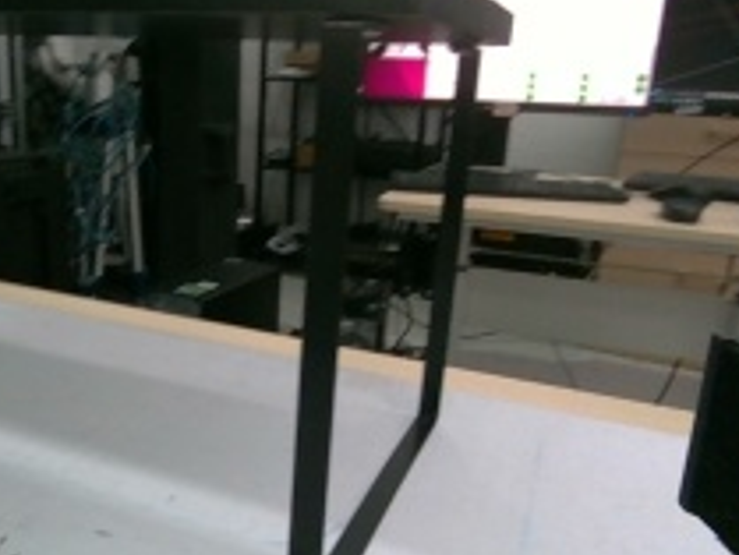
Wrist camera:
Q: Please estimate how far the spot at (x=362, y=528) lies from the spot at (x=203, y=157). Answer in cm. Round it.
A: Roughly 231 centimeters in a straight line.
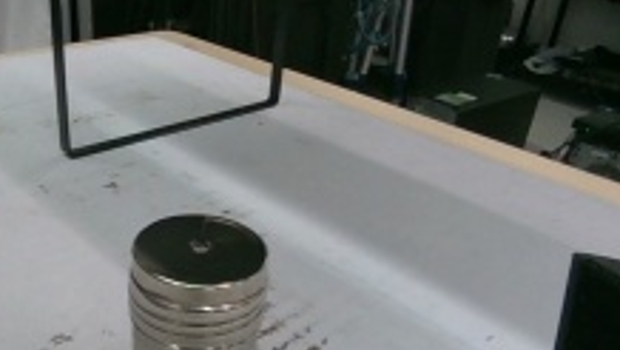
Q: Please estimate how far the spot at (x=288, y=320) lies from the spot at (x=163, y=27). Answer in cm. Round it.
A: Roughly 206 centimeters in a straight line.
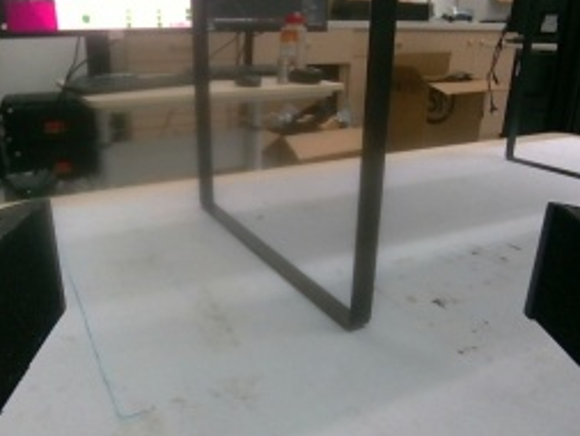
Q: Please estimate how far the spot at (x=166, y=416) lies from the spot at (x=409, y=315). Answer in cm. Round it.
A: Roughly 13 centimeters in a straight line.
